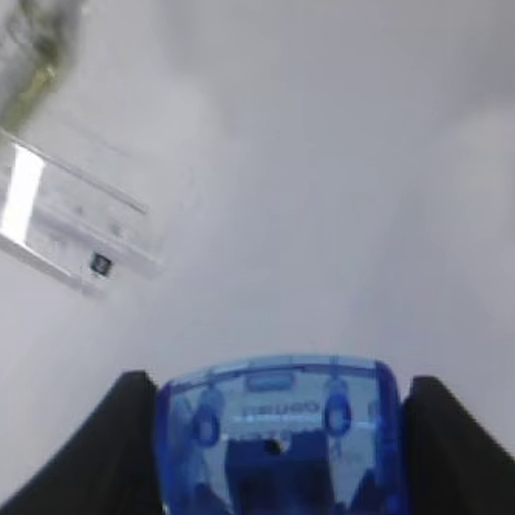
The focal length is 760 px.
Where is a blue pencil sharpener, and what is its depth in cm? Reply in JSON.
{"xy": [277, 447], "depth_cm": 10.7}
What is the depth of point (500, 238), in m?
0.187
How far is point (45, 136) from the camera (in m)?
0.195
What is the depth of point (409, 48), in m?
0.174
